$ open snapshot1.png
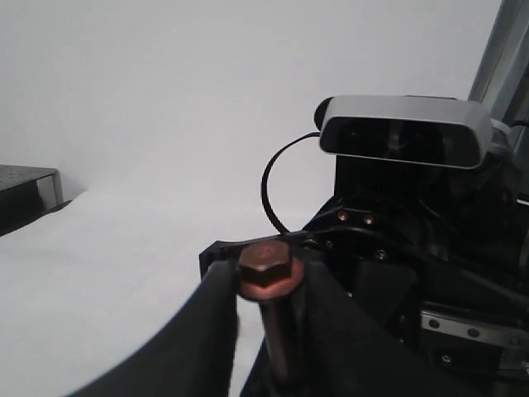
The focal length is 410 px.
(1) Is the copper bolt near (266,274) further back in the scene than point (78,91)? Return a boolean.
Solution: False
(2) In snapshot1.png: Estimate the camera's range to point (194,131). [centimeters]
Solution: 76.8 centimetres
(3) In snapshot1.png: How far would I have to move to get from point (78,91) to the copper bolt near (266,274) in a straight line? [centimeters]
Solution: 79.5 centimetres
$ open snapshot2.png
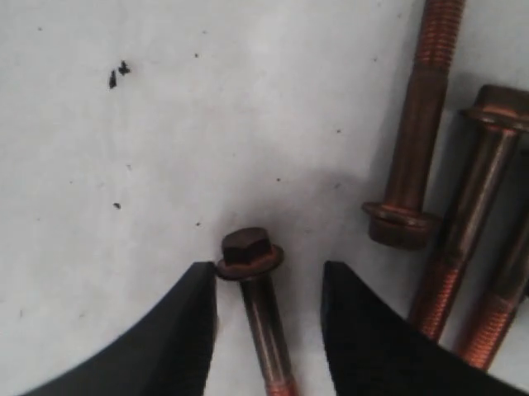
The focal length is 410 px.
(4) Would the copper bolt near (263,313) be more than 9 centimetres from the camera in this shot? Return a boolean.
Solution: True
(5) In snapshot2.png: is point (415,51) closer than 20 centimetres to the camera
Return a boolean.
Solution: True
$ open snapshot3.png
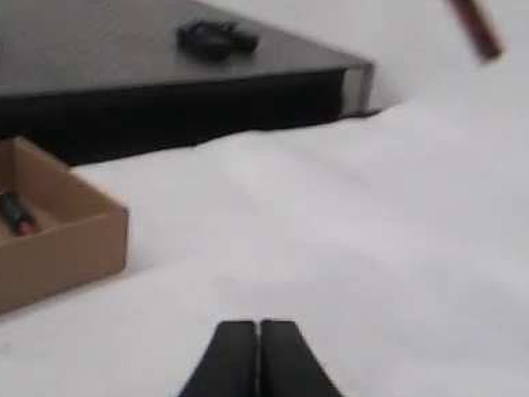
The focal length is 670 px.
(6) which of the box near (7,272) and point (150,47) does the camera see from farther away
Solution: Point (150,47)
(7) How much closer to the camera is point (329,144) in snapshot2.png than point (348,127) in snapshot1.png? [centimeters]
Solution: 7.5 centimetres
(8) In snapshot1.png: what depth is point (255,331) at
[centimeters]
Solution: 42.9 centimetres
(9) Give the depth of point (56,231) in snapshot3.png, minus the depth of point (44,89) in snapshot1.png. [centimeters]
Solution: -38.9 centimetres
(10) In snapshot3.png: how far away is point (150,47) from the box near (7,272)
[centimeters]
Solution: 50.0 centimetres
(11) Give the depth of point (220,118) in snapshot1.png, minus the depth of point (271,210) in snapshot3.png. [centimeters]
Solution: 15.8 centimetres
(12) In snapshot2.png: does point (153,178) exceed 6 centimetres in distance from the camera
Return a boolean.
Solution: True
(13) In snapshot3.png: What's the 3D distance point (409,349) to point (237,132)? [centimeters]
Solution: 43.0 centimetres
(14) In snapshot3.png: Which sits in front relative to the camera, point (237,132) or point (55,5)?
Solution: Point (237,132)
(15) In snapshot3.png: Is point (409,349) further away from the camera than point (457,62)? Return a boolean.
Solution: False
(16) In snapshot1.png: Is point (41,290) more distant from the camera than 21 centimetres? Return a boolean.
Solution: True
